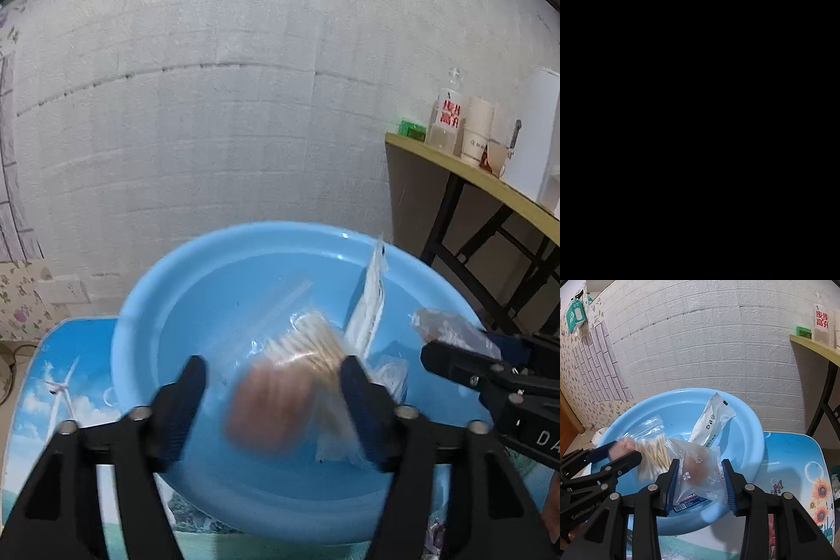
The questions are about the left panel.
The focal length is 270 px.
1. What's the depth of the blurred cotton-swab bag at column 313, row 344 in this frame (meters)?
0.148 metres
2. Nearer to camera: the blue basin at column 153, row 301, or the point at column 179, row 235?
the blue basin at column 153, row 301
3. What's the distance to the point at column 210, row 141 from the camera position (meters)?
0.475 metres
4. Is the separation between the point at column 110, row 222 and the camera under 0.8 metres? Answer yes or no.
yes
